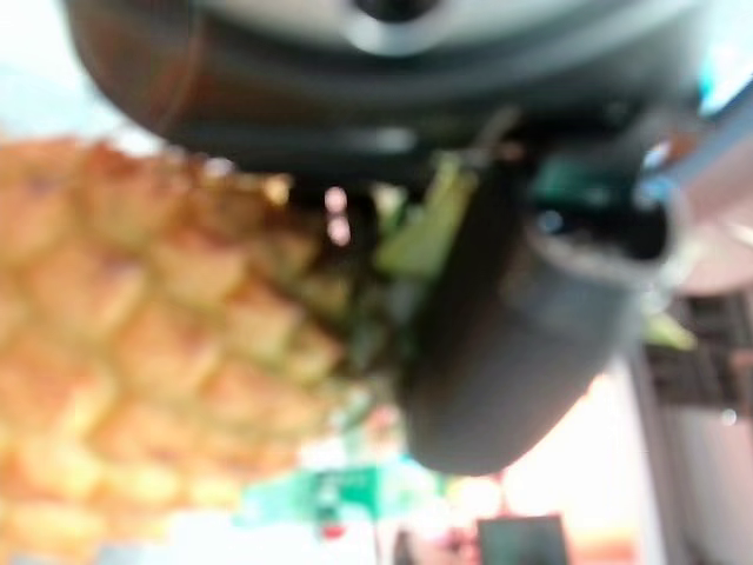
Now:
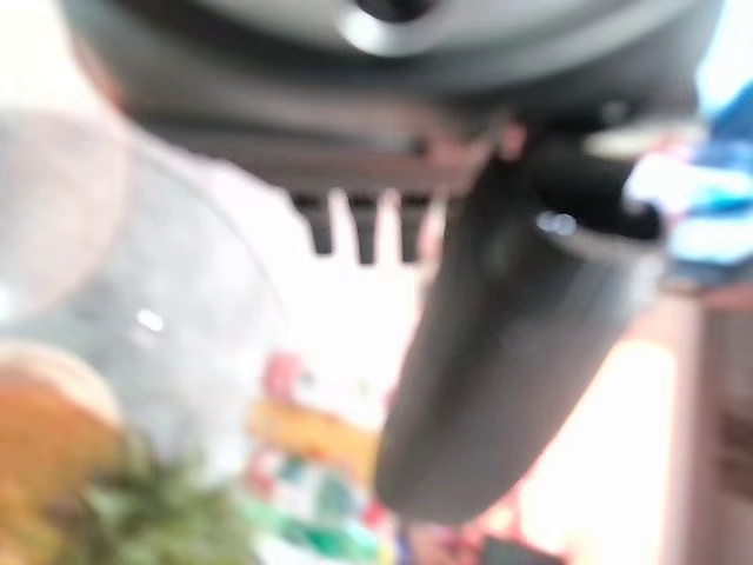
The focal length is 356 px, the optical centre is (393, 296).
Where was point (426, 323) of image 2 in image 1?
moved
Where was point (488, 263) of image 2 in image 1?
on the gripper
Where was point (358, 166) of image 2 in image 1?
moved
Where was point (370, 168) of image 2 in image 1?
moved
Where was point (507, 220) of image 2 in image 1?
on the gripper
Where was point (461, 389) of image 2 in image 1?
on the gripper
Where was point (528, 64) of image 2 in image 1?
on the gripper
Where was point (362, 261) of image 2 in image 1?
moved
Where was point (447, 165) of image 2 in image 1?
moved
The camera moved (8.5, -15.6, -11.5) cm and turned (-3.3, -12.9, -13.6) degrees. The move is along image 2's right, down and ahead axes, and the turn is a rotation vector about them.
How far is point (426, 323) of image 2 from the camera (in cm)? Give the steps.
In image 1: it moved, so can't triangulate
Estimated depth ≈ 7.8 cm
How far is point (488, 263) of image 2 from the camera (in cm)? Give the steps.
In image 1: it moves with the camera, so can't triangulate
Estimated depth ≈ 5.6 cm
